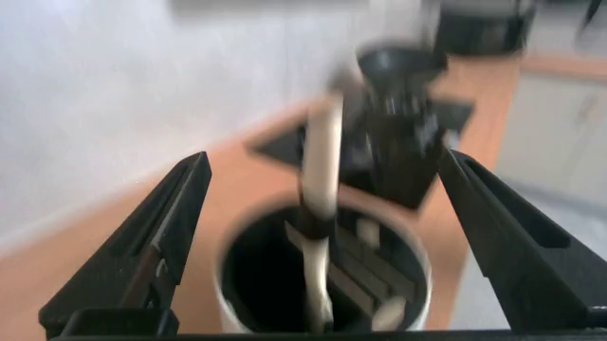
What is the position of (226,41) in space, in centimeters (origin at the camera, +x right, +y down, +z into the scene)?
(-15.4, -27.5, 63.4)

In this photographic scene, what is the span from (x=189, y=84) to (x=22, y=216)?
1.189 ft

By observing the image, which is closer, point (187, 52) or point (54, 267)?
point (54, 267)

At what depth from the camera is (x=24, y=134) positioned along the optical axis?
0.463m

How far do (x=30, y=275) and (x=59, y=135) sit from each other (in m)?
0.216

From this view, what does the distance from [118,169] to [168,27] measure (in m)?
0.278

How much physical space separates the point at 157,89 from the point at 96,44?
0.120 metres

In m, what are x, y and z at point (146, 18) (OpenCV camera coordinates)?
(-0.260, -0.263, 0.515)

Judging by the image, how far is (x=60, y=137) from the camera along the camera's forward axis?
49.5 centimetres

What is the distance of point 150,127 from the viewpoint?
0.597m

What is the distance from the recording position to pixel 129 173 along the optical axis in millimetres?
599

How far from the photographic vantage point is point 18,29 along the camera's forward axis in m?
0.416

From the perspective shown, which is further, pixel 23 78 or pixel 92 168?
pixel 92 168

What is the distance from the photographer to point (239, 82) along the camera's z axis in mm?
681

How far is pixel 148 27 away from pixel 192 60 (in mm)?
98

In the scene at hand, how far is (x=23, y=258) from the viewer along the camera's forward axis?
47.3 cm

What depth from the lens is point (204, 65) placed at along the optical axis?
0.630 metres

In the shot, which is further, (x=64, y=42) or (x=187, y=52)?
(x=187, y=52)

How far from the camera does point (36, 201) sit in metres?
0.509

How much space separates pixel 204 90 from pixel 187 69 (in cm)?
5.5

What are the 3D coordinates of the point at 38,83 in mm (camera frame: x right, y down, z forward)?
(-390, -134, 452)
